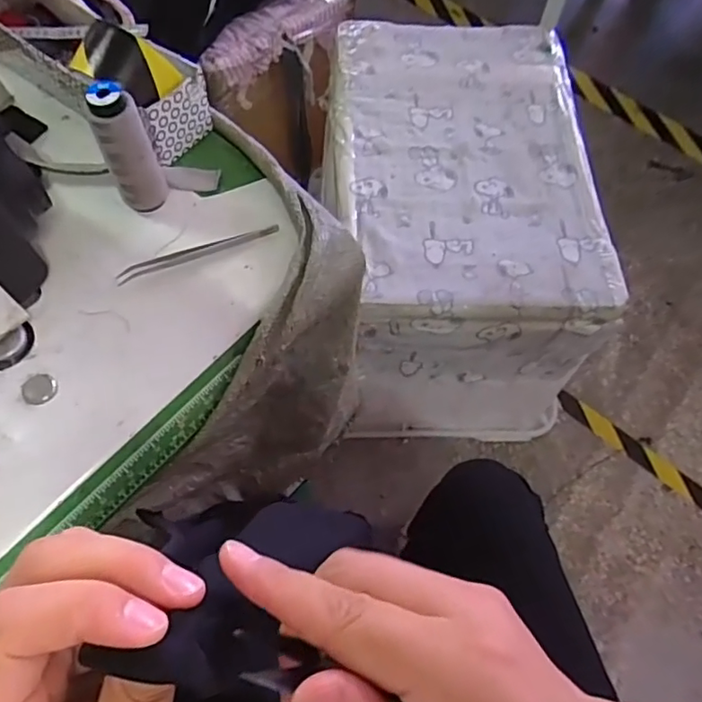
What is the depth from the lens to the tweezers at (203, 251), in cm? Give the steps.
Opposite edges: (115, 278), (276, 225)
Actual span parallel to the image plane ≈ 14.5 cm
Span in pixels = √((276 − 115)² + (278 − 225)²) = 169 px
Focal length ≈ 550 px
Depth = focal length × actual span / span in pixels = 550 × 14.5 / 169 = 47.2 cm
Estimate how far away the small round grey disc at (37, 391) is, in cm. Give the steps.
Opposite edges: (21, 389), (57, 389)
Actual span parallel to the image plane ≈ 2.8 cm
Span in pixels = 57 − 21 = 36 px
Depth = focal length × actual span / span in pixels = 550 × 2.8 / 36 = 42.8 cm
